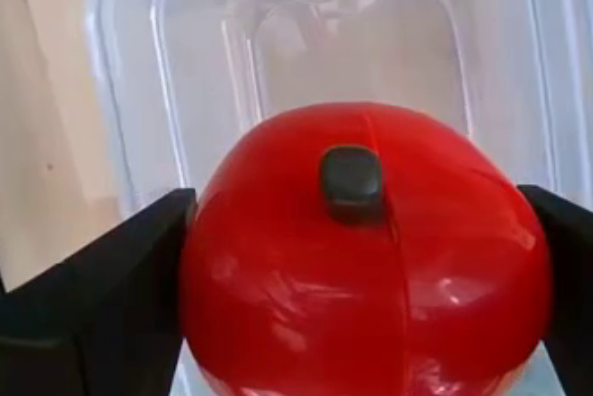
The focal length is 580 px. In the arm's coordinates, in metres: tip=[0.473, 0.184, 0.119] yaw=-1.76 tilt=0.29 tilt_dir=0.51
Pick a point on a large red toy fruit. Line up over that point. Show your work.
Large red toy fruit: pixel (364, 271)
Going straight down, the gripper lands at: (362, 213)
Gap right in the image: about 0.003 m
Gap up in the image: about 0.004 m
Image right, in the arm's axes = (cos(yaw), sin(yaw)) = (cos(-1.76), sin(-1.76)) = (-0.188, -0.982)
Image up, in the arm's axes = (-sin(yaw), cos(yaw)) = (0.982, -0.188)
Move = gap right * image right + gap up * image up = 0.003 * (-0.188, -0.982) + 0.004 * (0.982, -0.188) = (0.003, -0.004) m
Goal = tip + move = (0.473, 0.184) + (0.003, -0.004) = (0.476, 0.180) m
Distance to move = sqrt(0.003^2 + (-0.004)^2) = 0.005 m
Lined up before the move (within 0.02 m)? 0.005 < 0.02, so yes
